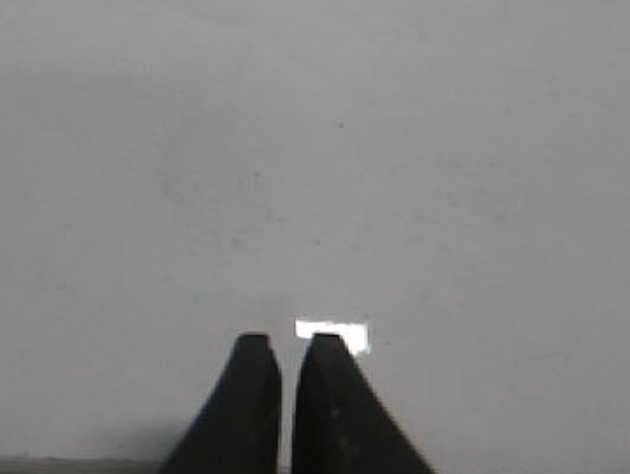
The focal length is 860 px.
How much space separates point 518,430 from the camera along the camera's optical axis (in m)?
0.158

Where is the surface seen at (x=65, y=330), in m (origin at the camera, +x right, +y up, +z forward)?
(-0.043, -0.016, 0.151)

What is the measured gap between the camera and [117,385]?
152 millimetres

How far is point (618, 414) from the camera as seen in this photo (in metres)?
0.159

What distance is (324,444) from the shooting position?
0.088 meters

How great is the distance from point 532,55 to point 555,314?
46 mm

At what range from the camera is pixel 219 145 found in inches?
5.98

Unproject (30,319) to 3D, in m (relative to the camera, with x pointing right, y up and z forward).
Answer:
(-0.049, -0.014, 0.150)

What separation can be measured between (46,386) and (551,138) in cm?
9.9

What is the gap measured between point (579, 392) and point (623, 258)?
25 millimetres

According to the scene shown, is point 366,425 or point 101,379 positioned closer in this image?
point 366,425

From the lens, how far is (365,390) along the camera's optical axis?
9.9 centimetres

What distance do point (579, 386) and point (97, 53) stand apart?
10.3cm

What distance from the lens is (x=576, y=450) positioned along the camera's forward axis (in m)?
0.158

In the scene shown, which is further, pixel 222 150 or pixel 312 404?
pixel 222 150

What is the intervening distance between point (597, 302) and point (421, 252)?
32 mm

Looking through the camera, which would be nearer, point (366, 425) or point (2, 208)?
point (366, 425)

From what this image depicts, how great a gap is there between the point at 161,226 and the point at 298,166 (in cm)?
2.6

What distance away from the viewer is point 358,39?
0.153 m

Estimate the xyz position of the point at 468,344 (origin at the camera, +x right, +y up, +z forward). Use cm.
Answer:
(2.7, -1.9, 15.7)

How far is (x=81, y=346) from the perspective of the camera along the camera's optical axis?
0.496 feet
